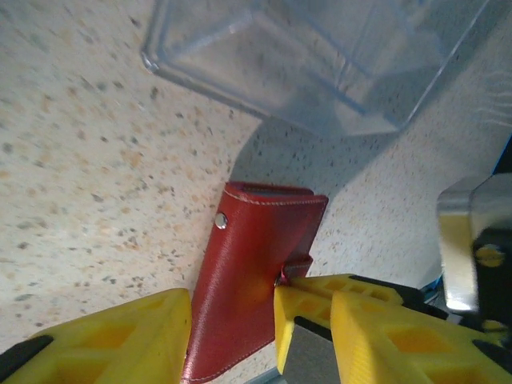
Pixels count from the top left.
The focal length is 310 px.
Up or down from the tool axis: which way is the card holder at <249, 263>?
down
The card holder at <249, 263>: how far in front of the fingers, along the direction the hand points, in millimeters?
50
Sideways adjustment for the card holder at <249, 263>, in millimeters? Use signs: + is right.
-5
